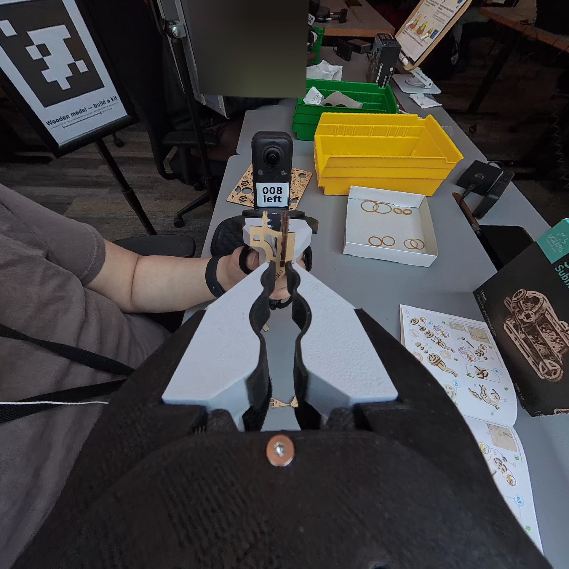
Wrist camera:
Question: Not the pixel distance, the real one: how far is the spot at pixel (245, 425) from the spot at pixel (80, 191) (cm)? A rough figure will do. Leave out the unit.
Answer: 217

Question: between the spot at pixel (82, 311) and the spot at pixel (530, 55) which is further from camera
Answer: spot at pixel (530, 55)

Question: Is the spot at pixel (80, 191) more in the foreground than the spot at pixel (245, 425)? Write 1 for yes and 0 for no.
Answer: 0

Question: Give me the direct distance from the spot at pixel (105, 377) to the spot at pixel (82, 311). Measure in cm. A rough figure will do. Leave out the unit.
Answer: 9

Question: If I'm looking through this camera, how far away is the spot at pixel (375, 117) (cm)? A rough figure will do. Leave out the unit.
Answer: 61

